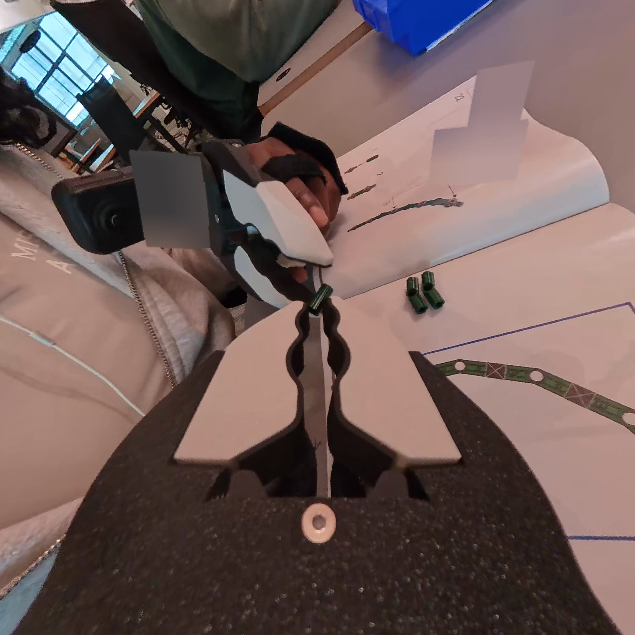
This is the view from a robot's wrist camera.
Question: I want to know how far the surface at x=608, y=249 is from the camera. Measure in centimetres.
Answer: About 14.0 cm.

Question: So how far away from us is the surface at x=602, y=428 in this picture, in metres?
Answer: About 0.111 m.

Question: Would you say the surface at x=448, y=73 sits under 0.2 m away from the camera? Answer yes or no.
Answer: No.

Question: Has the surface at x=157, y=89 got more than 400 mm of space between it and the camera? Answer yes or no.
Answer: Yes.

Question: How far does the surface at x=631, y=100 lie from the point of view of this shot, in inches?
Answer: About 6.9 in.

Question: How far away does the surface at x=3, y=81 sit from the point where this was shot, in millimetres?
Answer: About 188 mm.

